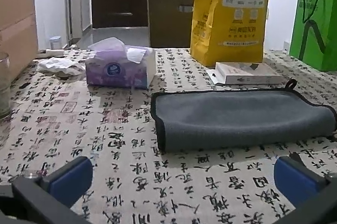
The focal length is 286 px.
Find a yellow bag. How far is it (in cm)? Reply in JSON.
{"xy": [229, 7], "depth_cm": 65.7}
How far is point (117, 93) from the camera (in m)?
0.554
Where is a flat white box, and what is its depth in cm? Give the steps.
Position in the image: (247, 73)
Opposite edges: (213, 73), (277, 73)
Apparent size = 277 - 213 = 64 px
Actual size ~ 14.9 cm
Distance from the camera = focal length * actual size / apparent size = 286 * 14.9 / 64 = 66.6 cm
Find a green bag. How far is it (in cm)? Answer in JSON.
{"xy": [325, 22], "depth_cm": 70.3}
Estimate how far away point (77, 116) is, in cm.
46.4
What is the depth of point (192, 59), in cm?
78.7
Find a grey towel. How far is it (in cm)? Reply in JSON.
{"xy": [239, 117], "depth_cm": 44.6}
